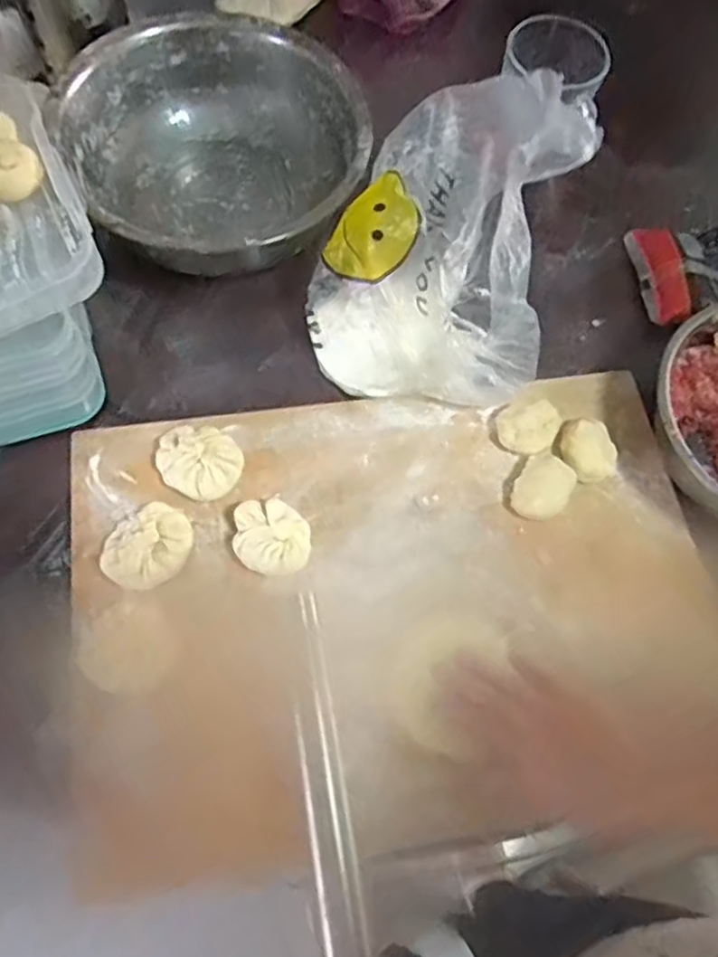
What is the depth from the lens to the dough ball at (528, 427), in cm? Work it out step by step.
Edge pixels: (493, 423), (562, 423)
True size across the view ≈ 5.8 cm
Size in pixels = 562 - 493 = 69 px
Focal length ≈ 690 px
Distance = focal length * true size / size in pixels = 690 * 5.8 / 69 = 58.0 cm
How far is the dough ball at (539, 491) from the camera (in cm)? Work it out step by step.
Edge pixels: (559, 457), (521, 518)
True size across the view ≈ 5.9 cm
Size in pixels = sqrt((559 - 521)^2 + (518 - 457)^2) = 72 px
Distance = focal length * true size / size in pixels = 690 * 5.9 / 72 = 56.5 cm
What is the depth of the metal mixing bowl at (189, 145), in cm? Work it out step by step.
Edge pixels: (51, 135), (373, 135)
True size across the view ≈ 31.2 cm
Size in pixels = 373 - 51 = 322 px
Distance = focal length * true size / size in pixels = 690 * 31.2 / 322 = 66.9 cm
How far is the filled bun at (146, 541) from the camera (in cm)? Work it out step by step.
Edge pixels: (102, 547), (192, 546)
True size across the view ≈ 6.9 cm
Size in pixels = sqrt((192 - 102)^2 + (547 - 546)^2) = 90 px
Distance = focal length * true size / size in pixels = 690 * 6.9 / 90 = 52.9 cm
